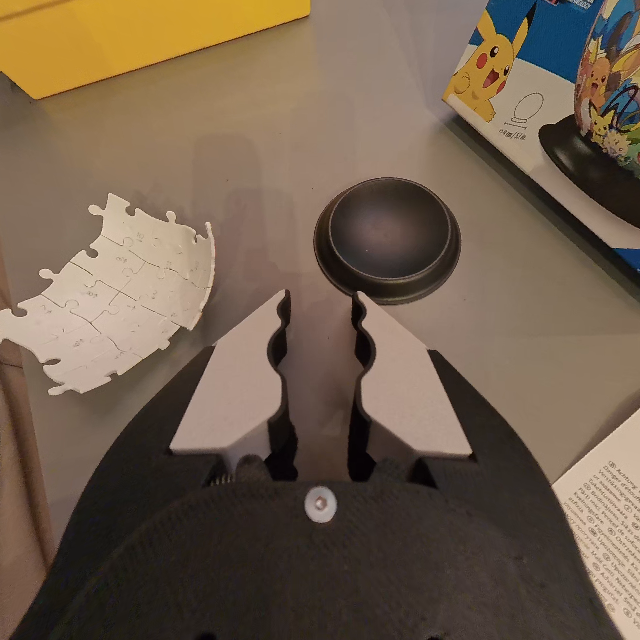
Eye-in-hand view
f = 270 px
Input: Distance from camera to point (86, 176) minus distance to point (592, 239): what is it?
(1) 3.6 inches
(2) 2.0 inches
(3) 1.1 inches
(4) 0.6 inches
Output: (2) 2.0 inches
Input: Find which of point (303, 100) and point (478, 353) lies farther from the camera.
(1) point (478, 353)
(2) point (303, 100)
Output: (2) point (303, 100)
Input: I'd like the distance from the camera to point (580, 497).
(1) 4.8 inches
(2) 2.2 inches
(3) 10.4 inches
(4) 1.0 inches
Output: (1) 4.8 inches
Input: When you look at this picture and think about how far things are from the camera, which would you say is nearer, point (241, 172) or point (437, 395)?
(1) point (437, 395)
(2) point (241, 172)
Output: (1) point (437, 395)
